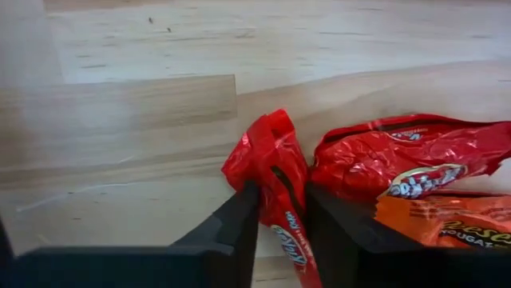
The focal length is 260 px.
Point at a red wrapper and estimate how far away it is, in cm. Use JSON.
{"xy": [396, 156], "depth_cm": 9.7}
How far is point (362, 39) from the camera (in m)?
0.101
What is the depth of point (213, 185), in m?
0.118
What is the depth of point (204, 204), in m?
0.120
